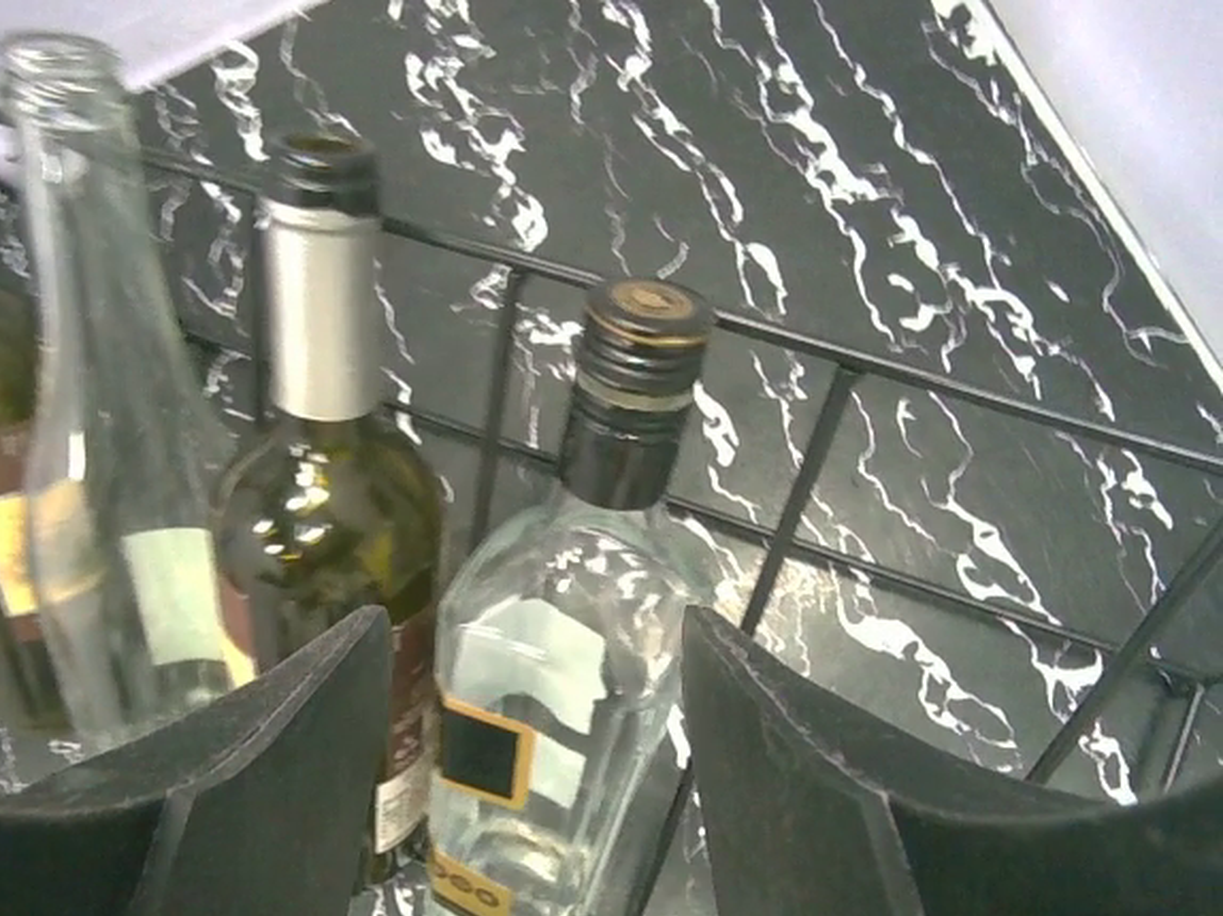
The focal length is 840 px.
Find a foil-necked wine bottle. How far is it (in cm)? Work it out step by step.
Position in the image: (318, 459)
Edges: (219, 486), (443, 498)
Apparent size = √((443 - 219)² + (498 - 486)²) = 224 px
Physical size ≈ 6.7 cm
Depth = focal length × physical size / apparent size = 840 × 6.7 / 224 = 25.1 cm
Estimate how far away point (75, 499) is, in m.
0.286
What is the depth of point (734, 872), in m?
0.110
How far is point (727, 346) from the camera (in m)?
0.410
